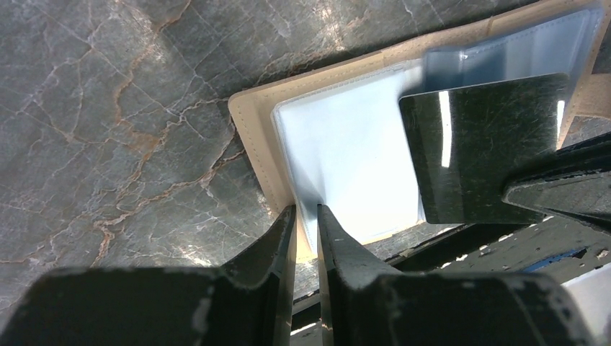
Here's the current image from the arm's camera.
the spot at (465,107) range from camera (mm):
119
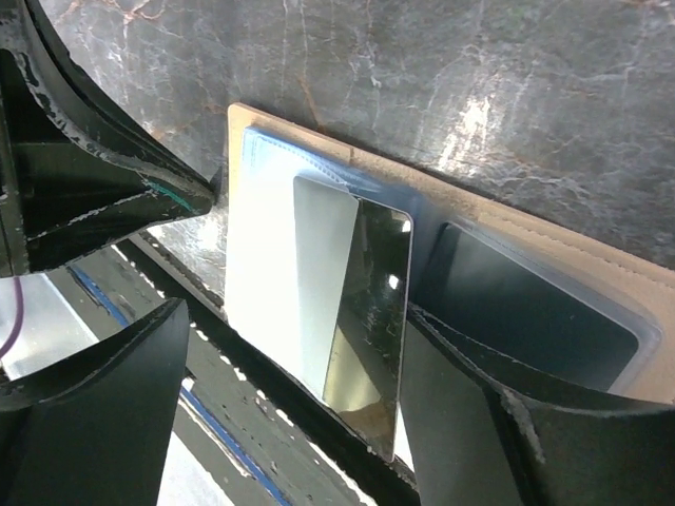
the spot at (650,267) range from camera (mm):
108
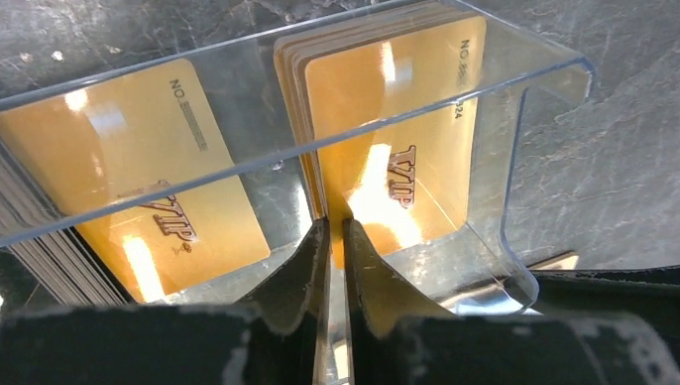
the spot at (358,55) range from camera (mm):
111
